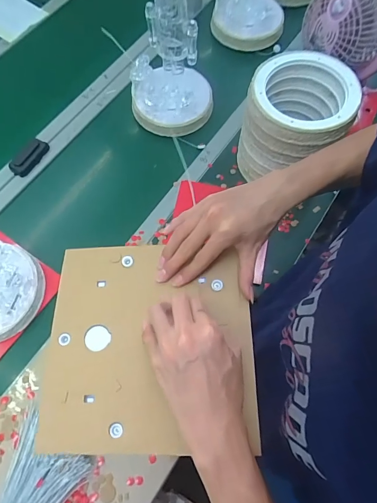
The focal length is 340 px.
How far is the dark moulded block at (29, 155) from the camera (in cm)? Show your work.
Opposite edges: (45, 142), (14, 174)
True size ≈ 11.2 cm
Size in pixels = sqrt((45 - 14)^2 + (174 - 142)^2) = 45 px
Distance from the camera = focal length * true size / size in pixels = 340 * 11.2 / 45 = 84.6 cm
